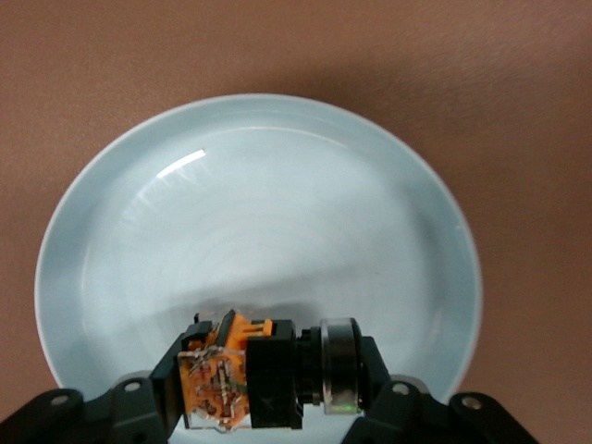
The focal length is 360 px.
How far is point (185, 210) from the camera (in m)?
0.150
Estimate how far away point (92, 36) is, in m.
0.137
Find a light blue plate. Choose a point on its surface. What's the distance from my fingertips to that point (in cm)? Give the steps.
Where the fingertips would meet: pixel (276, 361), depth: about 16.4 cm
Light blue plate: pixel (276, 207), depth: about 15.2 cm
Ahead = object depth - fingertip depth = 15.2 - 16.4 = -1.2 cm
Right of the fingertips: about 0.1 cm
Down from the fingertips: about -7.0 cm
Distance = sqrt(ahead^2 + right^2 + down^2) = sqrt((-1.2)^2 + 0.1^2 + (-7.0)^2) = 7.1 cm
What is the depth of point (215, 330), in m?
0.138
